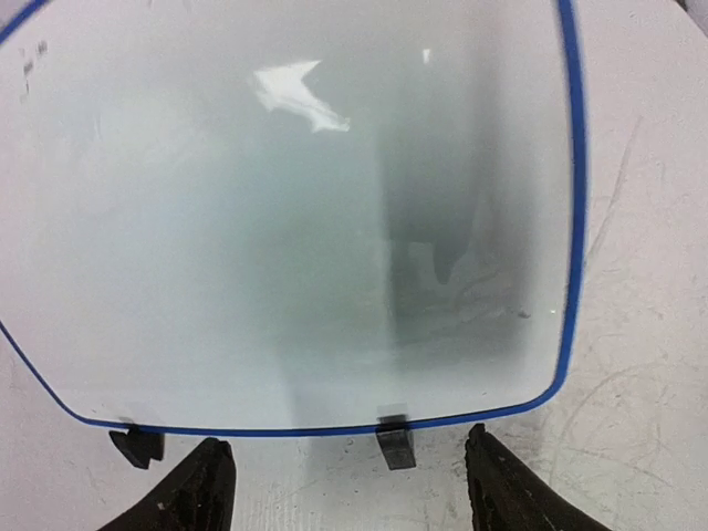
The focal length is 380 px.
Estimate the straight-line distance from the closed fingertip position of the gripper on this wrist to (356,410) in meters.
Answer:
0.072

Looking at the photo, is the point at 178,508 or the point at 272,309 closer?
the point at 178,508

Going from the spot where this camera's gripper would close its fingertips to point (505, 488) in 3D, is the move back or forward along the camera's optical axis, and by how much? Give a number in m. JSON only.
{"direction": "back", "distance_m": 0.021}

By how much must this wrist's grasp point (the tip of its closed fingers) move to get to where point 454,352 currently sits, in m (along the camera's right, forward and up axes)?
(0.039, 0.046, 0.018)

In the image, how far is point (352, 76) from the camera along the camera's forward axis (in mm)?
93

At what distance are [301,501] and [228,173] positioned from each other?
0.574ft

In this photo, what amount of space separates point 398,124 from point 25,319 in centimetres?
21.4

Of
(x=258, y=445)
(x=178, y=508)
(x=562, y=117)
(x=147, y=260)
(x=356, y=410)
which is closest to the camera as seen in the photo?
(x=178, y=508)

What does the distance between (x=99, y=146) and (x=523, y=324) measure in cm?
16.4

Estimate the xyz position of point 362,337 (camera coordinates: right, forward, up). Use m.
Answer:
(0.006, 0.140, -0.027)

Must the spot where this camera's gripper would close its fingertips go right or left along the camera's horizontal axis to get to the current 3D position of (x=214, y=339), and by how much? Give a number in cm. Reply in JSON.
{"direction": "left", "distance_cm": 5.6}

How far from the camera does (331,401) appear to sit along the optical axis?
16.2 cm

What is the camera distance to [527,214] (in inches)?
4.22

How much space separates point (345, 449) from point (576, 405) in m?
0.128

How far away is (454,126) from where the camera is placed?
9.7 centimetres

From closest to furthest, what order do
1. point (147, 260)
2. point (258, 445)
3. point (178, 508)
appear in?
point (178, 508) → point (147, 260) → point (258, 445)

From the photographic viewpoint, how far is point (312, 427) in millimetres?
178

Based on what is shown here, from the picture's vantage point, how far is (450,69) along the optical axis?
3.48 inches

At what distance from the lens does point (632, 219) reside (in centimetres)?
20.2

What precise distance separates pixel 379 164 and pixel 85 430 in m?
0.294

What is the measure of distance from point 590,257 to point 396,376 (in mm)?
147

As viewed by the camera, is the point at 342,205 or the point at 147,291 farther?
the point at 147,291

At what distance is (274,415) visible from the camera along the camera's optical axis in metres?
0.174

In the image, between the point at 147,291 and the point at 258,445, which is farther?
the point at 258,445

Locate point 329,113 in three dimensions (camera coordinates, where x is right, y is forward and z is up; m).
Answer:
(-0.005, 0.099, 0.042)

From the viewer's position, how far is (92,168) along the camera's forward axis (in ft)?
0.370

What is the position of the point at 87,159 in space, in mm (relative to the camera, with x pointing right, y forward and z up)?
(-92, 111, 38)
